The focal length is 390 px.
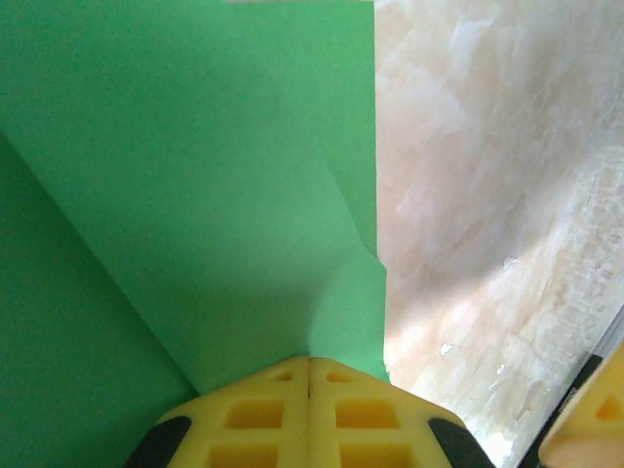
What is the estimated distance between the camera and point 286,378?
8.1cm

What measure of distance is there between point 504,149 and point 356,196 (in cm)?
8.0

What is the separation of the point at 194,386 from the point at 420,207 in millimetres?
76

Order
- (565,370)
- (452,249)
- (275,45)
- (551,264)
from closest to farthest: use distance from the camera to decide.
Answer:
(275,45) → (452,249) → (551,264) → (565,370)

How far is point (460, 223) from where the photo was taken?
130 millimetres

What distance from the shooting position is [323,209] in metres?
0.081

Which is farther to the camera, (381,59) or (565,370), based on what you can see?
(565,370)

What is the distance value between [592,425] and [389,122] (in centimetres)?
8.9

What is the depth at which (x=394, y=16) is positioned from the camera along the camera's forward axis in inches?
3.27

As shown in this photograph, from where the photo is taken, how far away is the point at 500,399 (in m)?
0.223

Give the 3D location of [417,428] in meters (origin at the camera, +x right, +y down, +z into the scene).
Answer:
(0.018, 0.031, 0.061)

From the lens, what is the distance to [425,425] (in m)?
0.062

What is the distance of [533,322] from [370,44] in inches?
8.32

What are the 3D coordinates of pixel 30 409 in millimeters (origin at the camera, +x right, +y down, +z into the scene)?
(-40, 25, 55)

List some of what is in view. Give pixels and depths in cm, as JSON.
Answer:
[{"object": "paper", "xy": [195, 175], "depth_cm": 6.1}]

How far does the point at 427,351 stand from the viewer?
0.139 meters

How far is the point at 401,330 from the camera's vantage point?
0.122 m

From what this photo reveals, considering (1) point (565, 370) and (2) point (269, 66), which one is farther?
(1) point (565, 370)
